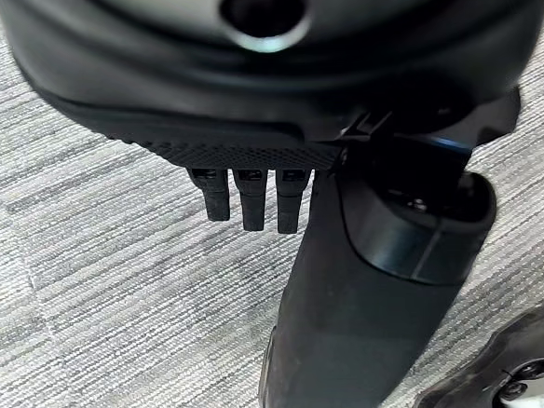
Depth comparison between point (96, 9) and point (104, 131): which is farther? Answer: Point (104, 131)
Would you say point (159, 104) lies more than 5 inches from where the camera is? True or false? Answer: False
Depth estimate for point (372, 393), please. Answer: Roughly 3.1 inches
